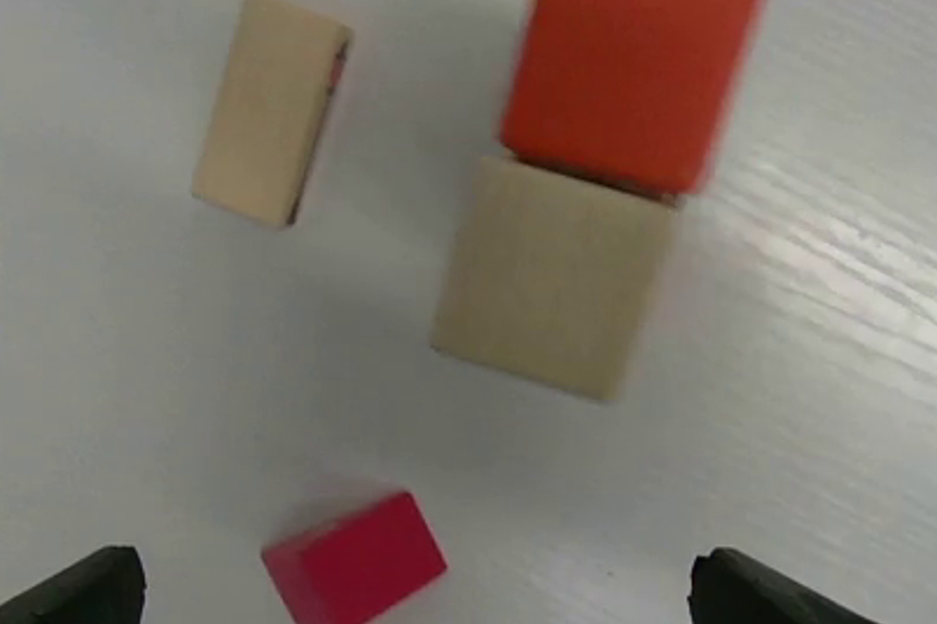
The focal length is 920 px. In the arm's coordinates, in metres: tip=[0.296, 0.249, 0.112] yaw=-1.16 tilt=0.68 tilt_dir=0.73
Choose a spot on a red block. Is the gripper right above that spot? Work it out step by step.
Red block: pixel (351, 569)
Going straight down, the gripper lands at: (526, 409)
Gap right in the picture ~ -0.049 m
Gap up in the picture ~ -0.047 m
Picture right, in the arm's axes = (cos(yaw), sin(yaw)) = (cos(-1.16), sin(-1.16)) = (0.399, -0.917)
Picture up, in the arm's axes = (-sin(yaw), cos(yaw)) = (0.917, 0.399)
Move = gap right * picture right + gap up * picture up = -0.049 * (0.399, -0.917) + (-0.047) * (0.917, 0.399) = (-0.063, 0.026) m
Target = tip + move = (0.296, 0.249) + (-0.063, 0.026) = (0.233, 0.275) m
Length of the move = sqrt((-0.063)**2 + 0.026**2) = 0.068 m
Lined up (within 0.02 m)? 0.068 >= 0.02, so no
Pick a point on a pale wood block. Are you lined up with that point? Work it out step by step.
Pale wood block: pixel (283, 68)
Going straight down, the gripper lands at: (526, 409)
Gap right in the picture ~ -0.068 m
Gap up in the picture ~ 0.097 m
Picture right, in the arm's axes = (cos(yaw), sin(yaw)) = (cos(-1.16), sin(-1.16)) = (0.399, -0.917)
Picture up, in the arm's axes = (-sin(yaw), cos(yaw)) = (0.917, 0.399)
Move = gap right * picture right + gap up * picture up = -0.068 * (0.399, -0.917) + 0.097 * (0.917, 0.399) = (0.062, 0.101) m
Target = tip + move = (0.296, 0.249) + (0.062, 0.101) = (0.358, 0.350) m
Length of the move = sqrt(0.062**2 + 0.101**2) = 0.119 m
Lined up (within 0.02 m)? 0.119 >= 0.02, so no
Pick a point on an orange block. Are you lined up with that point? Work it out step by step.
Orange block: pixel (641, 26)
Going straight down, the gripper lands at: (526, 409)
Gap right in the picture ~ 0.033 m
Gap up in the picture ~ 0.080 m
Picture right, in the arm's axes = (cos(yaw), sin(yaw)) = (cos(-1.16), sin(-1.16)) = (0.399, -0.917)
Picture up, in the arm's axes = (-sin(yaw), cos(yaw)) = (0.917, 0.399)
Move = gap right * picture right + gap up * picture up = 0.033 * (0.399, -0.917) + 0.080 * (0.917, 0.399) = (0.087, 0.002) m
Target = tip + move = (0.296, 0.249) + (0.087, 0.002) = (0.383, 0.251) m
Length of the move = sqrt(0.087**2 + 0.002**2) = 0.087 m
Lined up (within 0.02 m)? 0.087 >= 0.02, so no
